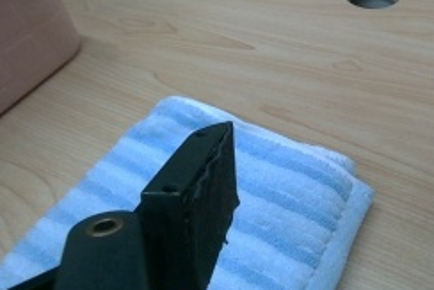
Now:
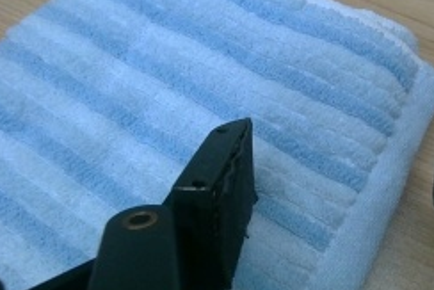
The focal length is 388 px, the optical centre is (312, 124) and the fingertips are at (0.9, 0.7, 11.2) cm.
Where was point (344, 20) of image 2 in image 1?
[304, 156]
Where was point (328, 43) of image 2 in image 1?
[294, 172]
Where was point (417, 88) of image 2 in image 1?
[352, 197]
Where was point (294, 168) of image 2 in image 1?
[275, 254]
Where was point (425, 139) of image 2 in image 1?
[360, 230]
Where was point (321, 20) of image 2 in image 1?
[289, 156]
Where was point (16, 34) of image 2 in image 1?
[93, 175]
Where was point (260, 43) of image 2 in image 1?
[251, 173]
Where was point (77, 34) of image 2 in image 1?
[132, 173]
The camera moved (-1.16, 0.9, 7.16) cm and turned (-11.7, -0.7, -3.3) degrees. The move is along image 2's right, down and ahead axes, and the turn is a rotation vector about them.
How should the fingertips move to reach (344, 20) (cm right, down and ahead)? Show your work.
Match in image 1: (304, 156)
Lens distortion: small
Without the rotation = (304, 156) rotated by (11.7, 0.7, 3.3) degrees = (309, 76)
Shift in y = 76 − 20 = 56 px
Pixels from centre = 76 − 124 = -48 px
Depth = (focal length × move down − pixels from centre × move ahead) ÷ shift = (388 × 0.9 − (-48) × 7.16) ÷ 56 = (349.2 − (-343.68)) ÷ 56 = 692.88 ÷ 56 = 12.4 cm
Right of the camera = (x − centre x) × depth ÷ focal length = (344 − 312) × 12.4 ÷ 388 = 1.0 cm
Down from the camera = (y − centre y) × depth ÷ focal length = (20 − 124) × 12.4 ÷ 388 = -3.3 cm
Offset = (right, down, depth) − fingertips = (1.0, -3.3, 12.4) − (0.9, 0.7, 11.2) = (0.1, -4.0, 1.2) cm
Would the fingertips close on that exact spot? no
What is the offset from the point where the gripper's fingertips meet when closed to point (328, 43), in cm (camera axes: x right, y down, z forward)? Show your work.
Match in image 1: (294, 172)
Lens distortion: small
Without the rotation = (294, 172) rotated by (11.7, 0.7, 3.3) degrees = (298, 92)
Shift in y = 92 − 43 = 49 px
Pixels from centre = 92 − 124 = -32 px
Depth = (focal length × move down − pixels from centre × move ahead) ÷ shift = (388 × 0.9 − (-32) × 7.16) ÷ 49 = (349.2 − (-229.12)) ÷ 49 = 578.32 ÷ 49 = 11.8 cm
Right of the camera = (x − centre x) × depth ÷ focal length = (328 − 312) × 11.8 ÷ 388 = 0.5 cm
Down from the camera = (y − centre y) × depth ÷ focal length = (43 − 124) × 11.8 ÷ 388 = -2.5 cm
Offset = (right, down, depth) − fingertips = (0.5, -2.5, 11.8) − (0.9, 0.7, 11.2) = (-0.4, -3.2, 0.6) cm
Would the fingertips close on that exact spot? no
